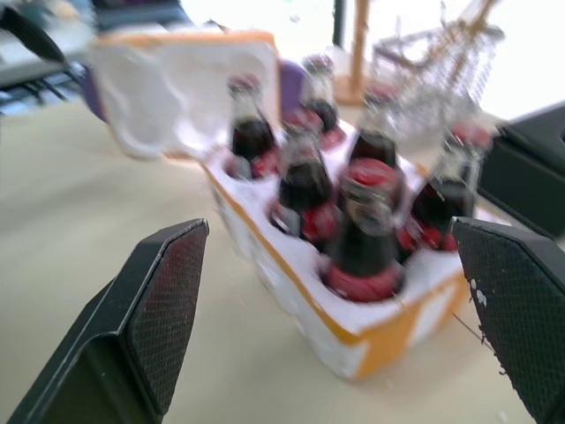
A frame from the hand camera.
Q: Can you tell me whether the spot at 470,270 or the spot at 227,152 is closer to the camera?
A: spot at 470,270
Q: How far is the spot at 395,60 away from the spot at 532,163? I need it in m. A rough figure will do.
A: 0.21
